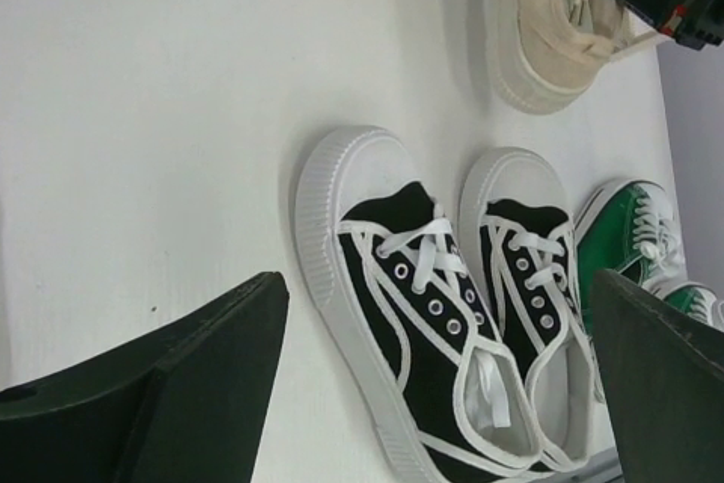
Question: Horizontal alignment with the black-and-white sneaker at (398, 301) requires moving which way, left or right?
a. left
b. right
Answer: a.

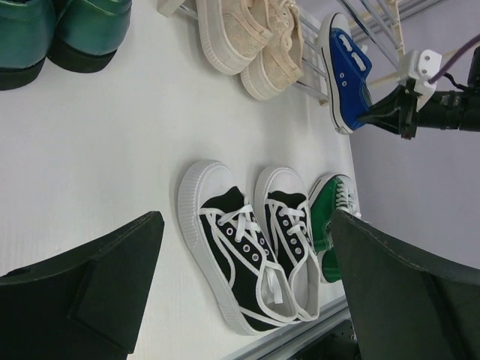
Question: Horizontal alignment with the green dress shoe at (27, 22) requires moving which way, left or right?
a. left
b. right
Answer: a.

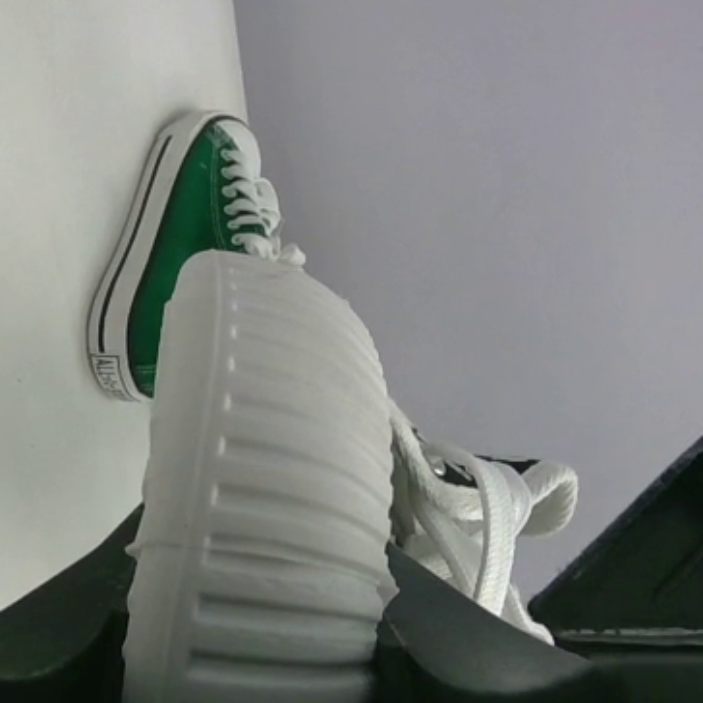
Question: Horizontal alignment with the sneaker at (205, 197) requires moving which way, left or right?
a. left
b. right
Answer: a.

